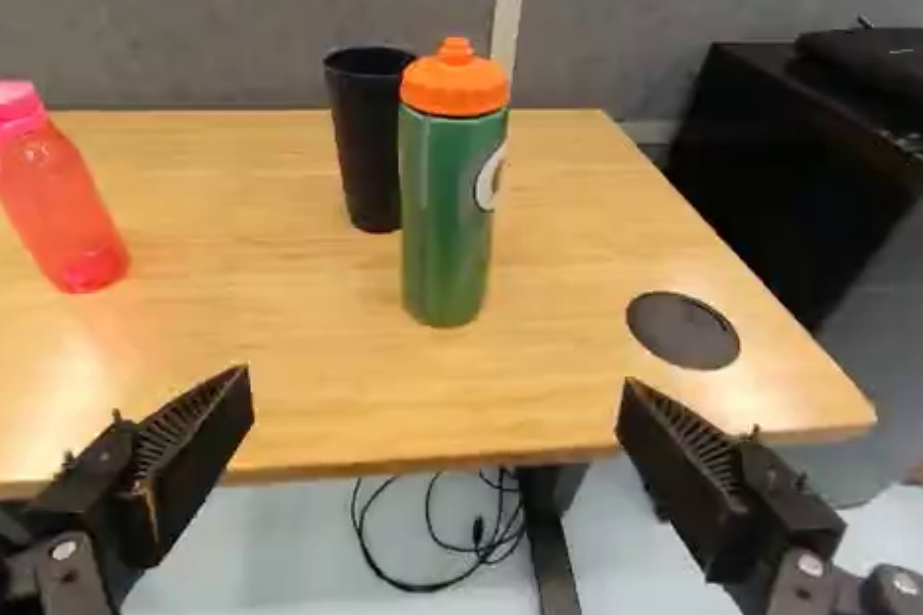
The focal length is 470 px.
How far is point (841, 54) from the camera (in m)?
0.598
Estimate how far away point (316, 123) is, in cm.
69.8
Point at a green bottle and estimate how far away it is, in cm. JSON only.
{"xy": [448, 223], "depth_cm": 32.8}
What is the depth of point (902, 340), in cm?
60.0
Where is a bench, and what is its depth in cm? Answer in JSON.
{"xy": [279, 387], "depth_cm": 34.5}
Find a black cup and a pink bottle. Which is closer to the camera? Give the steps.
Black cup: at (365, 140), depth ≈ 42.5 cm
Pink bottle: at (58, 204), depth ≈ 36.1 cm
Compare the depths: 36.1 < 42.5
Closer: pink bottle
